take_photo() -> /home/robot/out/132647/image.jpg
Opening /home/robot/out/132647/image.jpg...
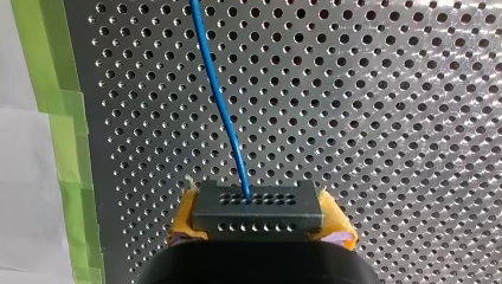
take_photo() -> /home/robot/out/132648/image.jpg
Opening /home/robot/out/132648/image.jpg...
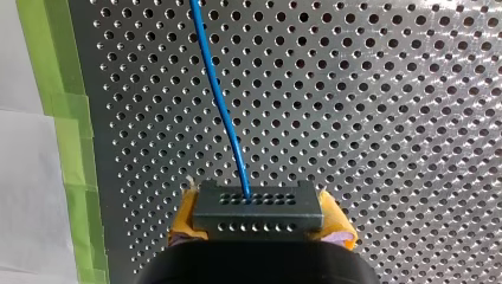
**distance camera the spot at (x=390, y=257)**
About 0.422 metres

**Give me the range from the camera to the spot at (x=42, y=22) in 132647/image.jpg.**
About 0.332 metres

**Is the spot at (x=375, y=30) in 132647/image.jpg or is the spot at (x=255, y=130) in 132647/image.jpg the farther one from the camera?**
The spot at (x=255, y=130) in 132647/image.jpg

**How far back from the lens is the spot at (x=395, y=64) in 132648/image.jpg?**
About 0.325 metres

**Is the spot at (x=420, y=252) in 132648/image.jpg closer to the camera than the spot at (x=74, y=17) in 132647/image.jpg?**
No

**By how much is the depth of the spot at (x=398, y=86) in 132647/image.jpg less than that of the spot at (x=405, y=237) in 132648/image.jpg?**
0.075 metres

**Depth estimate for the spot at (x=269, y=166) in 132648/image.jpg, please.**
About 0.379 metres

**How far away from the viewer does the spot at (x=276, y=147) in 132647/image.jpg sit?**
About 0.368 metres

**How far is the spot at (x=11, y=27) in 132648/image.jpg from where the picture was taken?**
About 0.340 metres

